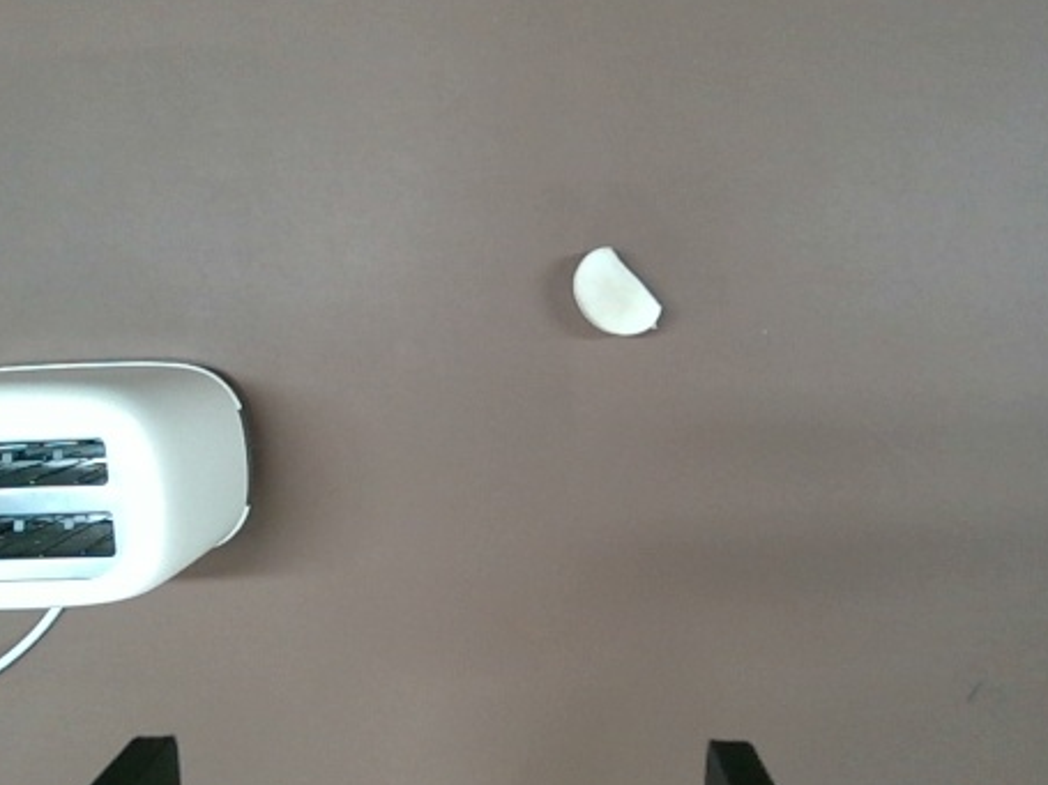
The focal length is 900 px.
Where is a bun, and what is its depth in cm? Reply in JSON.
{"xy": [618, 293], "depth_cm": 60.6}
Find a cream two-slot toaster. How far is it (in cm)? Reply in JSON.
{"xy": [10, 482], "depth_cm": 53.9}
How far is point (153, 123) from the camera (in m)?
0.62
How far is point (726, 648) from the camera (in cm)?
66.4
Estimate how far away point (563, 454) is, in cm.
64.5
